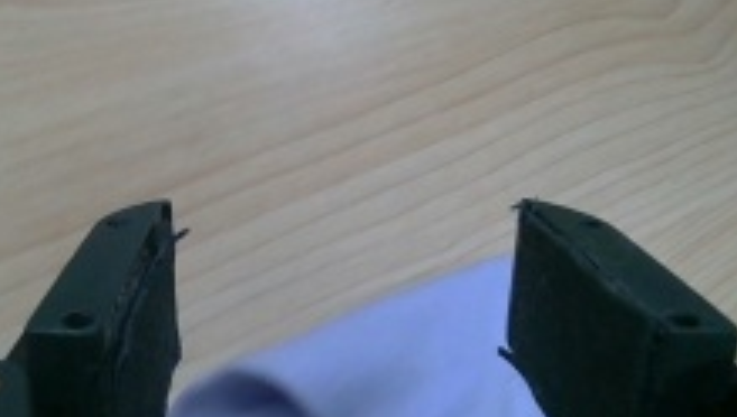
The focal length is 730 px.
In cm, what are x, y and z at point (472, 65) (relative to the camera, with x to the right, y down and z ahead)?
(3.6, -5.1, 26.9)

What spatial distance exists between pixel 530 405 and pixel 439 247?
0.176 ft

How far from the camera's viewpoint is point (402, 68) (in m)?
0.263

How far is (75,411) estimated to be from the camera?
69 millimetres

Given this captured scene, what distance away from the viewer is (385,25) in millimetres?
275

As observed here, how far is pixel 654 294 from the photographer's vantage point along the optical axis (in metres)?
0.081

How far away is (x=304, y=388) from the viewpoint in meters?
0.164

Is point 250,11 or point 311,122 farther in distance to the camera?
point 250,11

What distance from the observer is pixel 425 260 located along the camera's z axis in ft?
0.719

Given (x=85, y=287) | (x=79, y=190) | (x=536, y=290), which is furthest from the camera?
(x=79, y=190)

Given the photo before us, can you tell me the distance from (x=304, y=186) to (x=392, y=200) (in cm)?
2.7

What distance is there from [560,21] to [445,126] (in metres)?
0.075

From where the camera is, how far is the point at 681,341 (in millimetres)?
75

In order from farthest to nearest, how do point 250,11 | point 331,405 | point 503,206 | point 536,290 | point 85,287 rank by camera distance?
point 250,11, point 503,206, point 331,405, point 536,290, point 85,287

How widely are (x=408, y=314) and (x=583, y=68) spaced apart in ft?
0.440

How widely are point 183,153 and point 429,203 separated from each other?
0.258 ft

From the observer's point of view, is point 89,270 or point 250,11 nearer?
point 89,270

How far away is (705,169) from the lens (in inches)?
10.11

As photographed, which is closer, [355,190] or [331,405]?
[331,405]

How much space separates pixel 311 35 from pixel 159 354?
19.4 cm

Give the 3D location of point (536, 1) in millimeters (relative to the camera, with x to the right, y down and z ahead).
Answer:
(64, -80, 295)

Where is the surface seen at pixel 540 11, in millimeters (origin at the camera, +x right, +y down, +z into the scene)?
(64, -76, 292)

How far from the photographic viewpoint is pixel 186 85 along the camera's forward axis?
0.243 m
